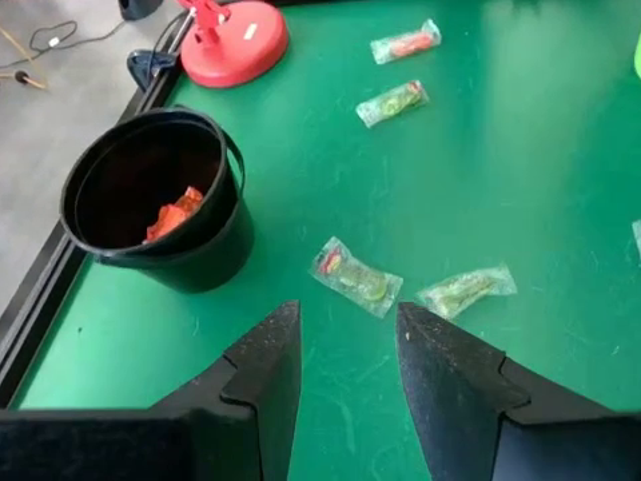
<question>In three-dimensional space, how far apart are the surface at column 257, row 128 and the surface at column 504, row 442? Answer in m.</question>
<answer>0.485 m</answer>
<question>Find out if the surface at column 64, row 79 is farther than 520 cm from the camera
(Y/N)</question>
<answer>N</answer>
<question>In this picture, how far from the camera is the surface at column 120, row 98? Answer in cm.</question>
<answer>206.5 cm</answer>
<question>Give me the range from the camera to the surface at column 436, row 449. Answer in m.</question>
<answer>0.081 m</answer>
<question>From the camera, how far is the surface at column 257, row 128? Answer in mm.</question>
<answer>507 mm</answer>
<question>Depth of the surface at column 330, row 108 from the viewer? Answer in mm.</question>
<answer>496 mm</answer>
